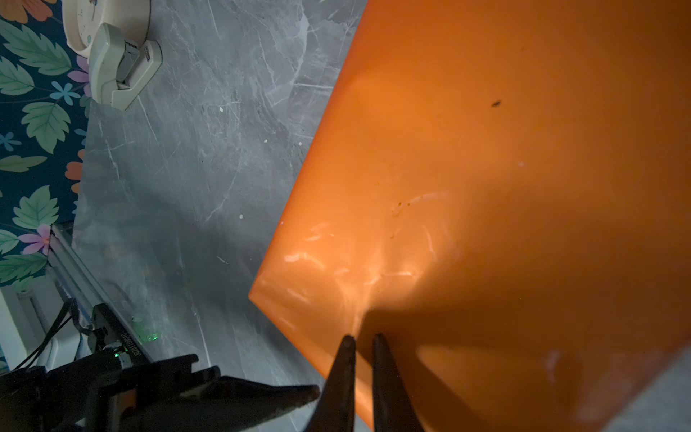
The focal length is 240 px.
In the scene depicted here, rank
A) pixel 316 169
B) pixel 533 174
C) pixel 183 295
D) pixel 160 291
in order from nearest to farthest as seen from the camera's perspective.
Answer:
pixel 533 174
pixel 316 169
pixel 183 295
pixel 160 291

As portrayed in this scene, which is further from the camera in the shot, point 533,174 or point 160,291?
point 160,291

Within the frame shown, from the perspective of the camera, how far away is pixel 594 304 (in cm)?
6.8

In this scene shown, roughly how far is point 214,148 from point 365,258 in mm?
236

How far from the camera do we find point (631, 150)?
62mm

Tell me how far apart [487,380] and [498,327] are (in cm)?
1.8

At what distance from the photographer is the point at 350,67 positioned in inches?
3.78

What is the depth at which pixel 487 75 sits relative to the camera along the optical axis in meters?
0.075

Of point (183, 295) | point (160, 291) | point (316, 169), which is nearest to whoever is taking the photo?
point (316, 169)

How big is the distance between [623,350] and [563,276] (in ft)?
0.079

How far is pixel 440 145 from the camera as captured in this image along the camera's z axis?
8.1cm

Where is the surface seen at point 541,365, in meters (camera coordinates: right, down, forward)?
(0.057, 0.044, 0.074)

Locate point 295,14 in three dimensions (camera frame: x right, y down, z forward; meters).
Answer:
(-0.053, -0.157, 0.207)

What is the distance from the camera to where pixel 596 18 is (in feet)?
0.215

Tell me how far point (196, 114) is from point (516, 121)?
0.308 metres

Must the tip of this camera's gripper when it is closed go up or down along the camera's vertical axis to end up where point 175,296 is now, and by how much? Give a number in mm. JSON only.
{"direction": "down", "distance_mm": 48}

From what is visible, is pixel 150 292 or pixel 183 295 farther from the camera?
pixel 150 292

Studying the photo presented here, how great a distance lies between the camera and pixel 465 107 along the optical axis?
78mm

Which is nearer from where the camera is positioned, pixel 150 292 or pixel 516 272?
pixel 516 272

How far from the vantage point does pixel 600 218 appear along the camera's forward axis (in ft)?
0.216

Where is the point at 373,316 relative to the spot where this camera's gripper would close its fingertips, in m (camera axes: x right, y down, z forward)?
(0.006, -0.012, 0.000)

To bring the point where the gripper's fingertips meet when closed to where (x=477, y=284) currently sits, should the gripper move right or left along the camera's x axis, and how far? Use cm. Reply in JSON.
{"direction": "right", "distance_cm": 3.9}

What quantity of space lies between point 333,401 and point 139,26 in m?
0.429

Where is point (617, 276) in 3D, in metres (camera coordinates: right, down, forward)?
(0.071, 0.017, 0.066)

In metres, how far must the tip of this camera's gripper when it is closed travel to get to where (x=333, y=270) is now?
0.030

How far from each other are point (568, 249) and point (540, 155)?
1.03 inches

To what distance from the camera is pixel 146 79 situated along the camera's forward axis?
0.303 metres
